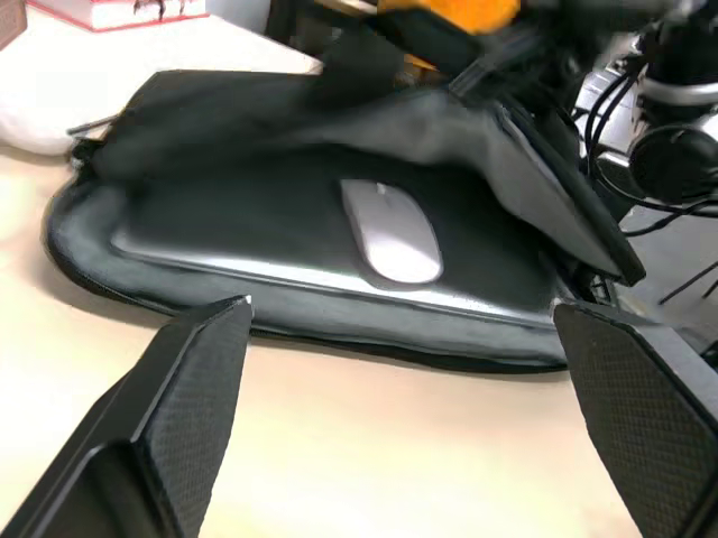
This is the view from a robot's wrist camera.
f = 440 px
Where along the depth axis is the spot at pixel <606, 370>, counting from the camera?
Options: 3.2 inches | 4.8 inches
3.2 inches
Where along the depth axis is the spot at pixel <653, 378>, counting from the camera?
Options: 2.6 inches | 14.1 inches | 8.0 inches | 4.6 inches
2.6 inches
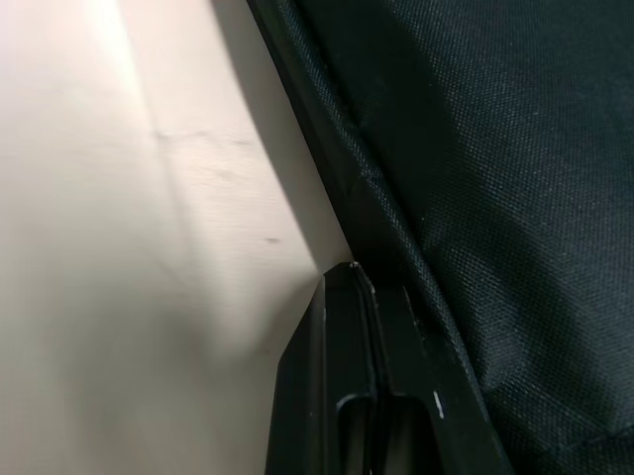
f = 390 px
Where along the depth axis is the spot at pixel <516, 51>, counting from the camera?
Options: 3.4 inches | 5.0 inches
3.4 inches
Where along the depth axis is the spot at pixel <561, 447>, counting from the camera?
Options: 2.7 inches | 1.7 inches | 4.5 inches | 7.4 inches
2.7 inches
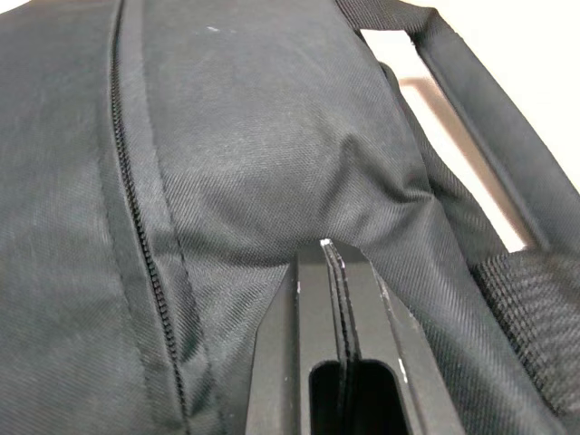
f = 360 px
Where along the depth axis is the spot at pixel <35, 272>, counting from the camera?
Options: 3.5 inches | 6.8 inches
3.5 inches
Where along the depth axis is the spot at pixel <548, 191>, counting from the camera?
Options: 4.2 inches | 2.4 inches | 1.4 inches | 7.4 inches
4.2 inches
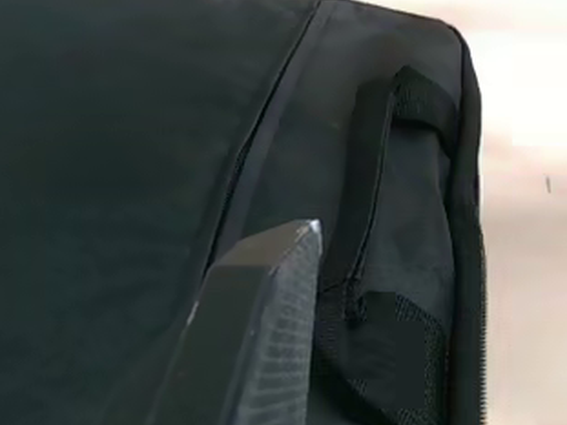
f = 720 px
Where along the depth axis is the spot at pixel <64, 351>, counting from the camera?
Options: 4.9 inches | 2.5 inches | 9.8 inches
9.8 inches
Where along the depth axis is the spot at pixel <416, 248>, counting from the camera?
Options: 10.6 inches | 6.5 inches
10.6 inches
